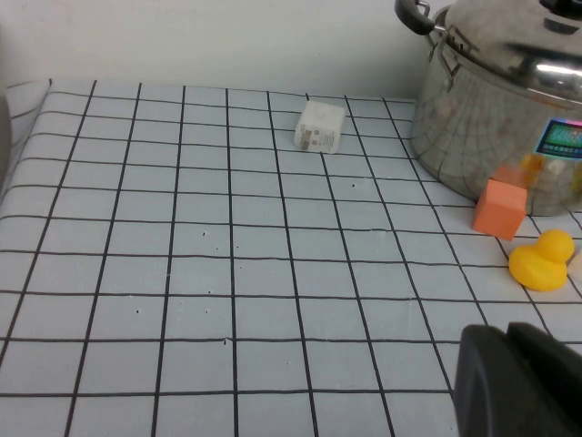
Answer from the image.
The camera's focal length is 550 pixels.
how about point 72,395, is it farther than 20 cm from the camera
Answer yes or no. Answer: Yes
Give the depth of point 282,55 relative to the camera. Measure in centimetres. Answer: 65.3
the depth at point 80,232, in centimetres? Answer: 42.9
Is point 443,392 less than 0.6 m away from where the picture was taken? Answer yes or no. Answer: Yes
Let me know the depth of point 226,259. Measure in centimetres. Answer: 42.6
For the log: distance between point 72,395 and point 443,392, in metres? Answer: 0.228
